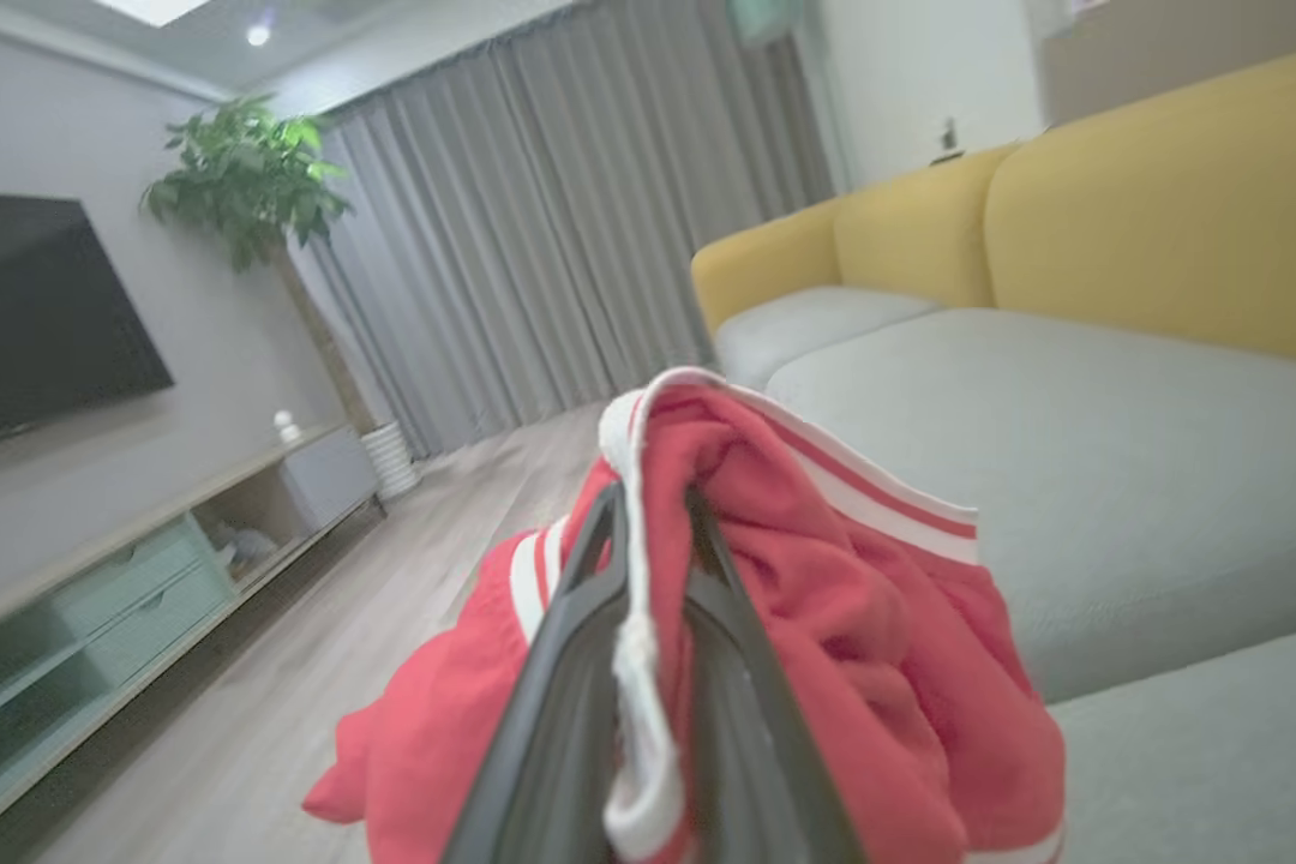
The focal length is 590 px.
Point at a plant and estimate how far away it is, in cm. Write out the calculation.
Position in the image: (241, 169)
Edge pixels: (154, 218), (323, 155)
Apparent span = sqrt((323 - 154)^2 + (218 - 155)^2) = 180 px
True span ≈ 77.9 cm
Depth = focal length * true span / apparent span = 590 * 77.9 / 180 = 255.3 cm
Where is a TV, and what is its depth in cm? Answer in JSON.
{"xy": [1, 312], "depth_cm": 169.1}
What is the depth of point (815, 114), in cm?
328.8
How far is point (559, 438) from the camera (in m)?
3.176
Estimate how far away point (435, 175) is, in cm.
341.4
